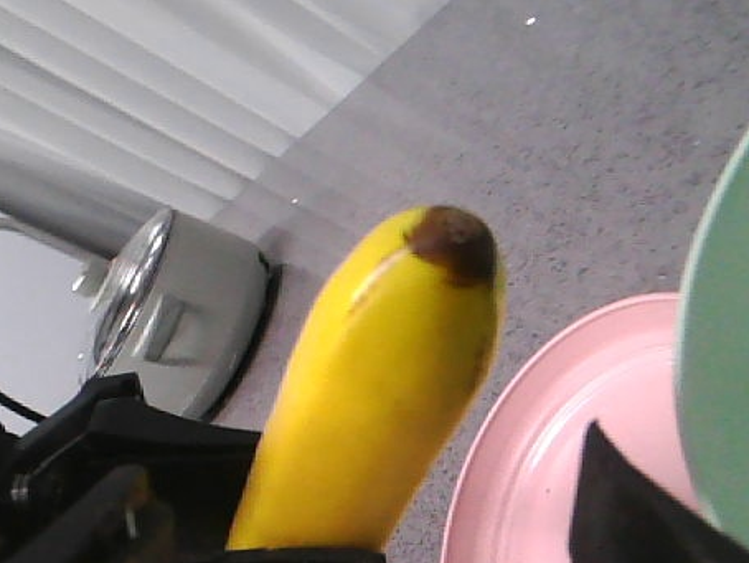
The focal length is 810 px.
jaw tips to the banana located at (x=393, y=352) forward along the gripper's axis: 0.042 m
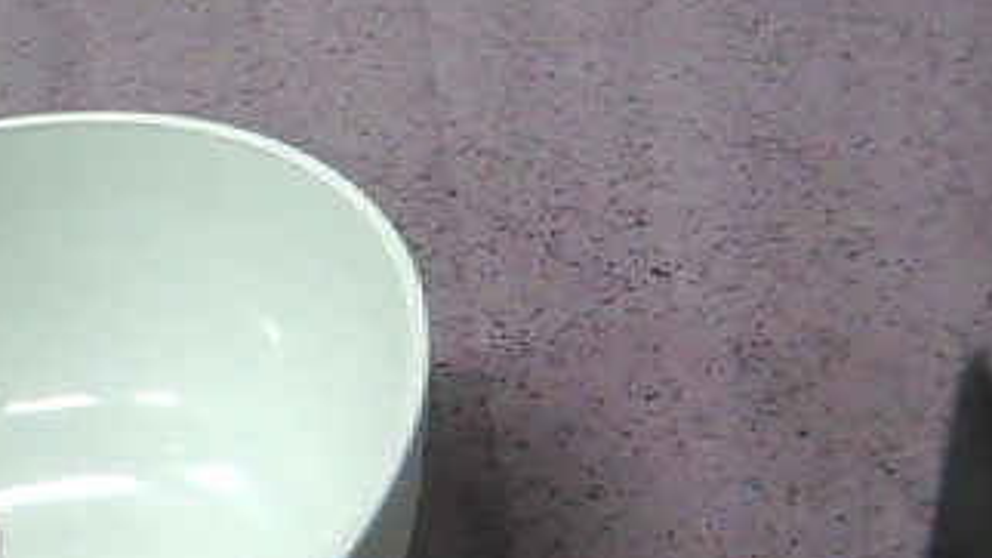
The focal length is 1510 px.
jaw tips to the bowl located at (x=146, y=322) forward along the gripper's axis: 0.229 m
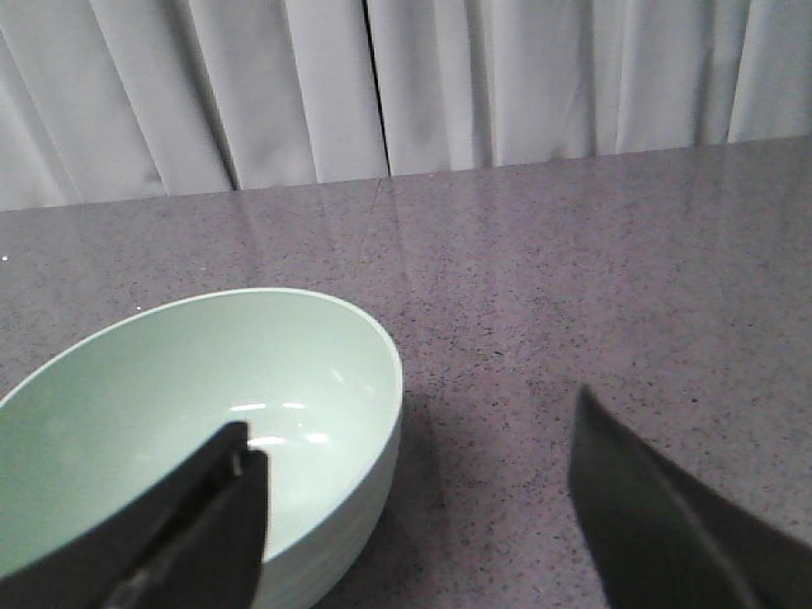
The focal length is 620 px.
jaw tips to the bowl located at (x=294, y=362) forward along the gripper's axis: 0.225 m
